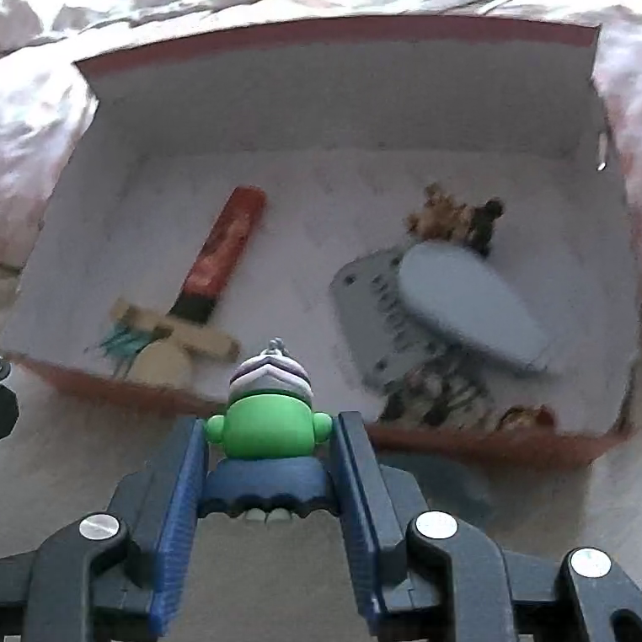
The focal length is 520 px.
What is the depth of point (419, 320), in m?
0.219
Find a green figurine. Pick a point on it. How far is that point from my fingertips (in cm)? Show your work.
Where the fingertips would meet: at (275, 439), depth ≈ 12.9 cm
Green figurine: at (268, 419), depth ≈ 11.4 cm
Ahead = object depth − fingertip depth = 11.4 − 12.9 = -1.5 cm
Right of the fingertips ≈ -0.2 cm
Down from the fingertips ≈ -0.9 cm
Straight-line distance = √(ahead² + right² + down²) = √((-1.5)² + (-0.2)² + (-0.9)²) = 1.8 cm
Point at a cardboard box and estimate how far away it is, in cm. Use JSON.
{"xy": [338, 115], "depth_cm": 26.6}
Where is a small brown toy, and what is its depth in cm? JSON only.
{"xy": [450, 222], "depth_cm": 21.4}
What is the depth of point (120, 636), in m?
0.063
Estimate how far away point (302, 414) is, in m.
0.116
